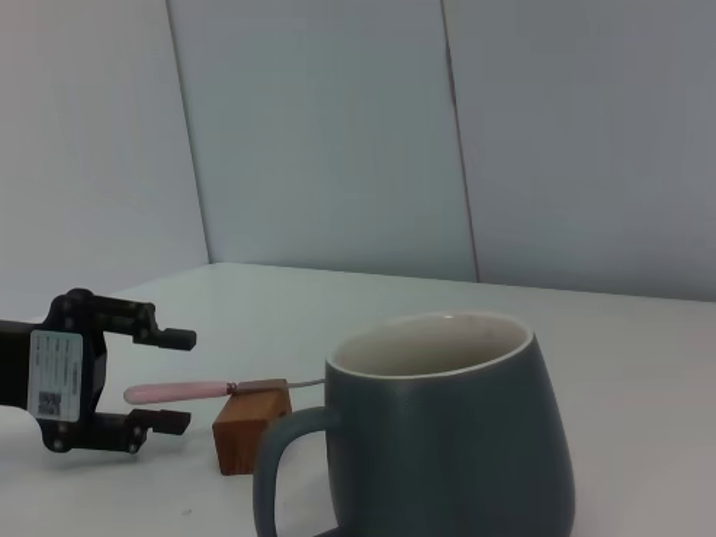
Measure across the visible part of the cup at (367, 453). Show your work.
Real size ≈ 11.9 cm
Edge pixels: (259, 453), (568, 453)
Apparent size = 568 − 259 = 309 px
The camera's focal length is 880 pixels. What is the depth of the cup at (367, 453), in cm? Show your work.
Depth = focal length × real size / apparent size = 880 × 11.9 / 309 = 33.9 cm
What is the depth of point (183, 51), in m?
1.036
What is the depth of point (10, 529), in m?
0.462
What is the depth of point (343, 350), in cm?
36.9
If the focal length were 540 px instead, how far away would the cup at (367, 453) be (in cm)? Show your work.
Depth = focal length × real size / apparent size = 540 × 11.9 / 309 = 20.8 cm
